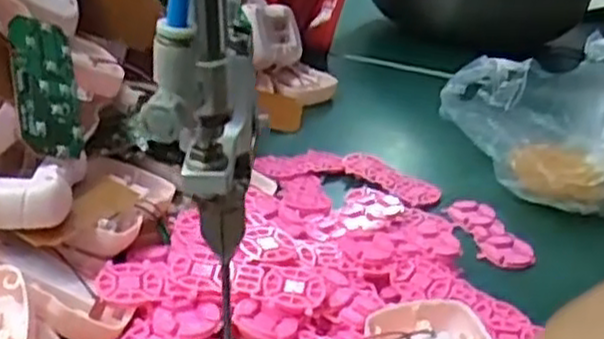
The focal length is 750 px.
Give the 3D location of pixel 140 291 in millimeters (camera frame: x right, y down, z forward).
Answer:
(-76, 58, 355)

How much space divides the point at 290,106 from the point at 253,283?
27.8 centimetres

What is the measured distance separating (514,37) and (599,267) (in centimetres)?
40.2

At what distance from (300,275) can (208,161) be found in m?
0.208

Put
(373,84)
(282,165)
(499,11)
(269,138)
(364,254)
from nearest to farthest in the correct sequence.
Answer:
1. (364,254)
2. (282,165)
3. (269,138)
4. (373,84)
5. (499,11)

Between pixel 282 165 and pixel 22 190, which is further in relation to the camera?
pixel 282 165

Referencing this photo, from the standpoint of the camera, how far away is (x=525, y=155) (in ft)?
1.680

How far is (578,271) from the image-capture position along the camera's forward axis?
0.552 m

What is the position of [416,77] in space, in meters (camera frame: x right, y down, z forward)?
(0.114, -0.092, 0.753)

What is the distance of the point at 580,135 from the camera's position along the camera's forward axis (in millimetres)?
518

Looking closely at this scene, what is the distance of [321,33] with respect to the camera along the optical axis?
719 mm

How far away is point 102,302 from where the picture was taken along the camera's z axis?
35.0 cm

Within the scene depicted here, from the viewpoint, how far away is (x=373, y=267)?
0.407 metres

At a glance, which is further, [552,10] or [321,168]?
[552,10]

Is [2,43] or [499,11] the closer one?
[2,43]

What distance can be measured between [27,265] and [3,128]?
67 millimetres

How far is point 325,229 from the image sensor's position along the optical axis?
441 mm

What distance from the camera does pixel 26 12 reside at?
381 millimetres

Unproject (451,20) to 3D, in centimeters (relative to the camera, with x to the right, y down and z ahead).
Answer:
(16.5, -16.5, 83.8)

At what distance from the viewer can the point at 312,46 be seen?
72.4cm

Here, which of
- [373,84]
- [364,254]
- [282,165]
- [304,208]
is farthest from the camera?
[373,84]

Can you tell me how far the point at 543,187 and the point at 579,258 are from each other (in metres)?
0.073

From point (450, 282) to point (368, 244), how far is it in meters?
0.049
